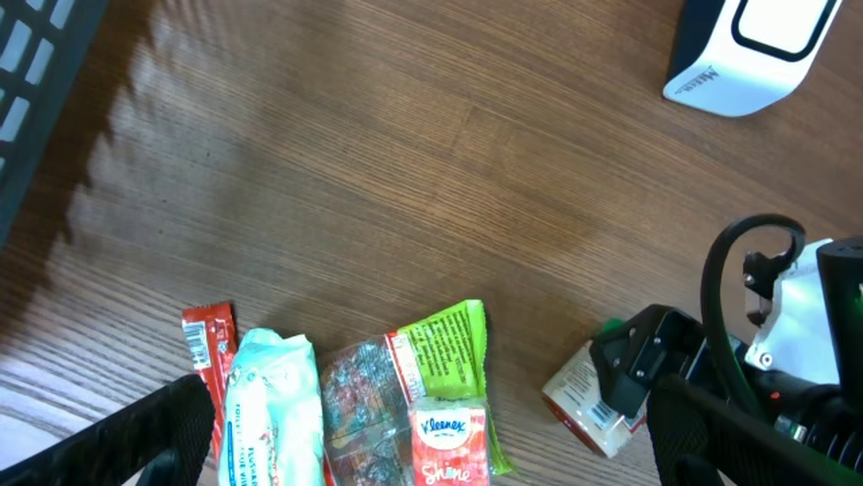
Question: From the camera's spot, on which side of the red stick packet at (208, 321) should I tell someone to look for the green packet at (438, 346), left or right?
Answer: right

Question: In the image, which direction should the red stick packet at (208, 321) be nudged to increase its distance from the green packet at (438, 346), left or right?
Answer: left

